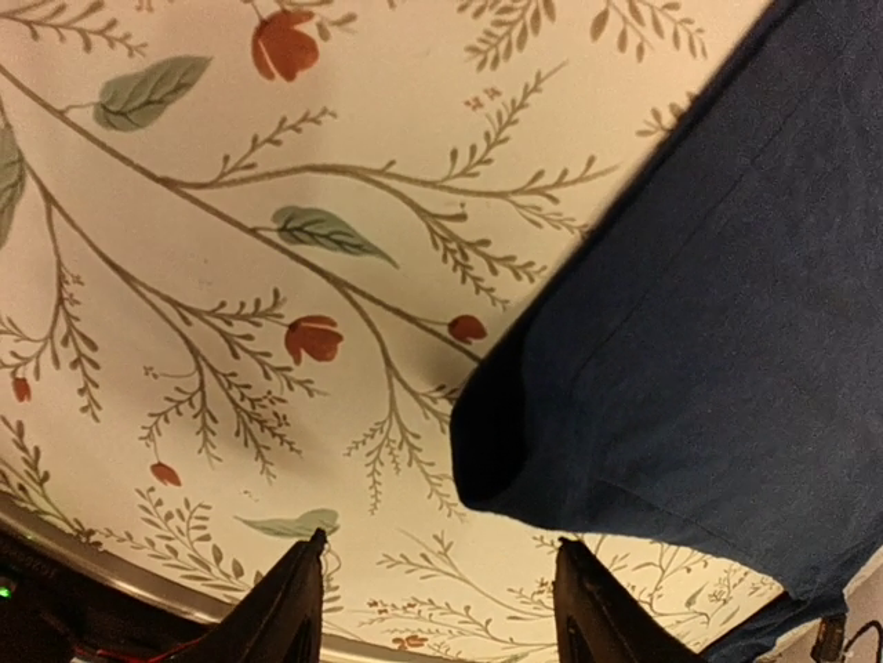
Robot, is the navy blue T-shirt seen at (682, 394) under 0.15 meters from your finger tips? Return JSON. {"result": true}
